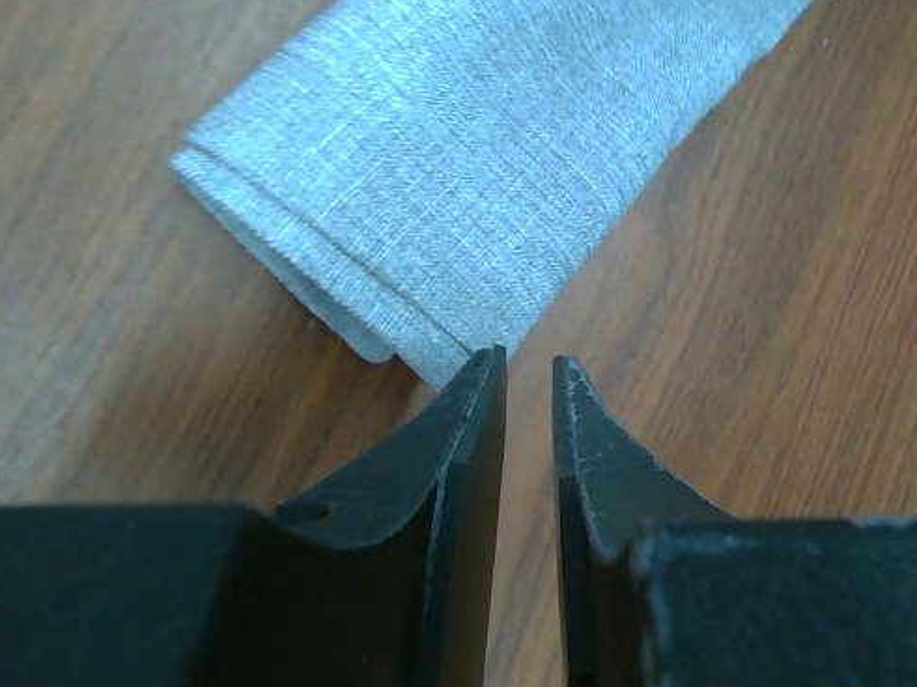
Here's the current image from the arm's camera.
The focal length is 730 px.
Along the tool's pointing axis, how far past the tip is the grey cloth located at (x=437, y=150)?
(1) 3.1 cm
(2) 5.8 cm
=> (2) 5.8 cm
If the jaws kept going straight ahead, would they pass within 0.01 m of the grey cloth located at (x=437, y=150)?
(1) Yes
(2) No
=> (2) No
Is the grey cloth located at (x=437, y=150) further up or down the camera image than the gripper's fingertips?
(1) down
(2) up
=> (2) up
